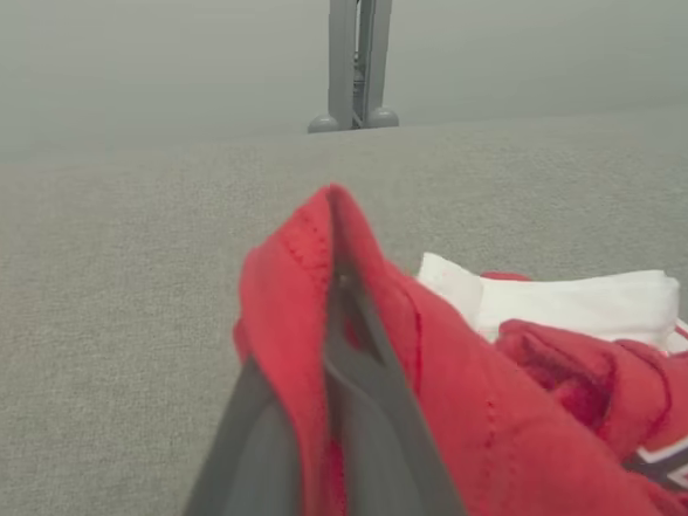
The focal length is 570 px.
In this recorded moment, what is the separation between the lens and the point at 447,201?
0.338m

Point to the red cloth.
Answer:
(518,481)

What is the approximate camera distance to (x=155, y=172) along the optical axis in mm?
372

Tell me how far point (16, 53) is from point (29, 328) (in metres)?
0.479

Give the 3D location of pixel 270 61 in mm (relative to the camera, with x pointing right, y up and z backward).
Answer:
(-84, 227, -654)

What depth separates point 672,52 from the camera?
0.726 metres

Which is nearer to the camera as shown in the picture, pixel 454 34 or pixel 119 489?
pixel 119 489

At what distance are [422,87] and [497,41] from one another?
4.04 inches

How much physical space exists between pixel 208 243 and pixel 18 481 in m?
0.142

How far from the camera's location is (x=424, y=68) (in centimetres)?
69.9

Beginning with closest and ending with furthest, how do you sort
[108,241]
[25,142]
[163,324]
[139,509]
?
[139,509]
[163,324]
[108,241]
[25,142]

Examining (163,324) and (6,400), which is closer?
(6,400)

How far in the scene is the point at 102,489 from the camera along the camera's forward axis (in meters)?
0.199

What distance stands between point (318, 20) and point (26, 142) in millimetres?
376

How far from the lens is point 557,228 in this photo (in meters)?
0.317

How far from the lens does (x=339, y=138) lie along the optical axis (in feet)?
1.349

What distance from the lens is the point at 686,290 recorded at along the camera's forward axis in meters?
0.279

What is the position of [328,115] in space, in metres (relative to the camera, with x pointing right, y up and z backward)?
(-0.020, 0.179, -0.714)
